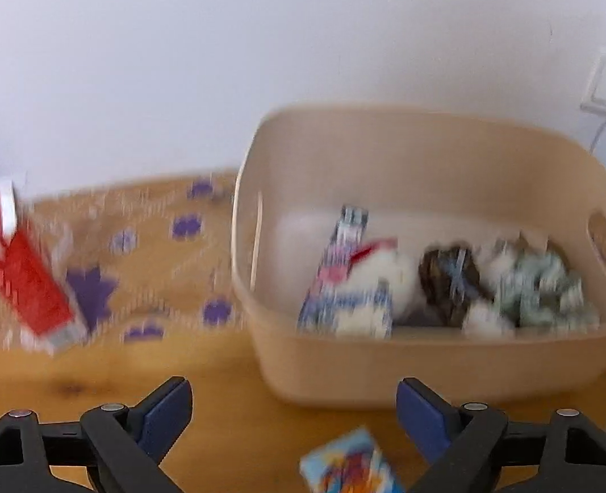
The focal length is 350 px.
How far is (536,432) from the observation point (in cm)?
7.1

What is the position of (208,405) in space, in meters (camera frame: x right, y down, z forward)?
(-0.069, 0.113, 0.228)

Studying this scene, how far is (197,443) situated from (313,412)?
8.7 cm

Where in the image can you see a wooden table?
(205, 366)

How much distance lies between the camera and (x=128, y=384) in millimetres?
227

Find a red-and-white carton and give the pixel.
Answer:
[21,275]

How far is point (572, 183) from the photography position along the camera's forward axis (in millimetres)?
254

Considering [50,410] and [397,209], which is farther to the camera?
[397,209]

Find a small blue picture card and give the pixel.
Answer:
(350,468)

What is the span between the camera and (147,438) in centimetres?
8.0

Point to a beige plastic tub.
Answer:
[455,360]

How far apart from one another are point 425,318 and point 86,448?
22.1 centimetres

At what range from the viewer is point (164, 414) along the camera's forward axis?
94 millimetres

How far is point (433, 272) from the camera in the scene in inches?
9.98

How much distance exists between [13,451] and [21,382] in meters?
0.222

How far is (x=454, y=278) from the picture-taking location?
0.246 meters

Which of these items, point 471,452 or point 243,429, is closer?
point 471,452

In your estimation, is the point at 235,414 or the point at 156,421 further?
the point at 235,414

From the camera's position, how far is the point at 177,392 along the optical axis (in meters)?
0.106

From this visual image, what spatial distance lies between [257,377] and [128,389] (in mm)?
102

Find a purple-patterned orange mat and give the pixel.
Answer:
(160, 258)

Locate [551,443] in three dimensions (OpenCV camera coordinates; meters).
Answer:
(0.063, 0.046, 0.061)
